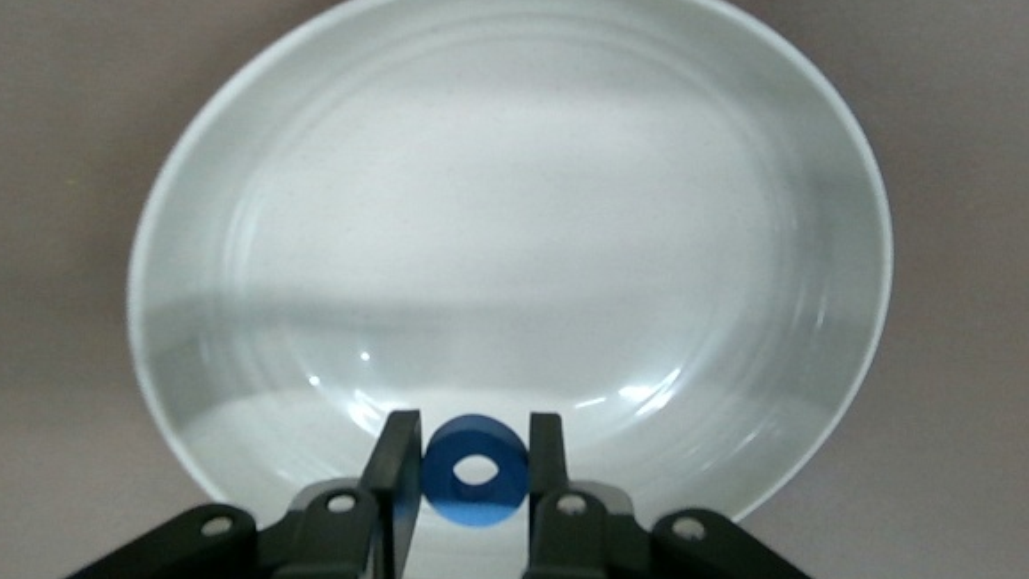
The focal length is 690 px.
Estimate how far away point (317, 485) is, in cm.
12.5
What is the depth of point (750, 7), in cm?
17.3
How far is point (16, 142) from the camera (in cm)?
17.0
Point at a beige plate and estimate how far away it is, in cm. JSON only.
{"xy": [697, 114], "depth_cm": 17.8}
